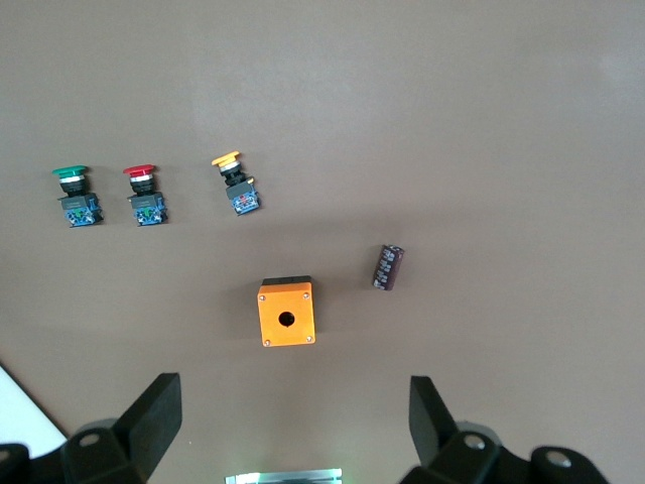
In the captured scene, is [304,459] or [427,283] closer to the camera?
[427,283]

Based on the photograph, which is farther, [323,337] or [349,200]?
[323,337]

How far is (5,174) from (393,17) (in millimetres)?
559

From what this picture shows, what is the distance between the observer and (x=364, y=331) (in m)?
0.603

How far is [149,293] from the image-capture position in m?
0.575

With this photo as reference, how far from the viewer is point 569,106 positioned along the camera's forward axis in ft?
1.743

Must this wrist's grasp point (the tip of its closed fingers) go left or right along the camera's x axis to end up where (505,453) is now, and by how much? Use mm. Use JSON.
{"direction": "right", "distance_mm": 61}

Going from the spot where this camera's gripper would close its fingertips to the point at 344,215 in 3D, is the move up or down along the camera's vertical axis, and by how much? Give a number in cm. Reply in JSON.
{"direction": "up", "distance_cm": 10.0}

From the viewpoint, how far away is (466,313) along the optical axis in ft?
1.975

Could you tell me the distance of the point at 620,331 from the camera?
2.033 ft

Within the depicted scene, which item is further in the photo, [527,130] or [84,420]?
[84,420]

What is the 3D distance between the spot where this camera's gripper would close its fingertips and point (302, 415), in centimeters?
52.2

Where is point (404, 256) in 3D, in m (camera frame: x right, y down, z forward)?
(0.117, 0.019, 0.576)

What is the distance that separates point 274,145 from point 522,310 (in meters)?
0.451

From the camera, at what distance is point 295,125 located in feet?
1.720

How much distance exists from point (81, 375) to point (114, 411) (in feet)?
0.260

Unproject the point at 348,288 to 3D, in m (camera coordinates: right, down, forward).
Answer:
(0.035, 0.068, 0.585)

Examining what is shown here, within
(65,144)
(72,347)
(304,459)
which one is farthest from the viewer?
(304,459)

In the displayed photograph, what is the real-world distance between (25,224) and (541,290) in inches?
30.06

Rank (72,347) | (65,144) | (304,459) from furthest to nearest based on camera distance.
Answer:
1. (304,459)
2. (72,347)
3. (65,144)

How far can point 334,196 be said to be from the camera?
1.803 ft

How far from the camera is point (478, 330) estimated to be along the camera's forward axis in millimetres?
610

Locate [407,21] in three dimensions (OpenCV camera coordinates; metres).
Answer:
(0.106, -0.285, 0.497)

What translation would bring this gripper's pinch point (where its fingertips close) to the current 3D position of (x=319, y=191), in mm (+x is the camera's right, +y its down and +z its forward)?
(4, -133, 383)

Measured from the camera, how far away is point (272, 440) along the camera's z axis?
0.645 metres

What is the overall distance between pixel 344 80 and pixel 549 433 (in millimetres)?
667

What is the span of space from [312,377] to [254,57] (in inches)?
18.63
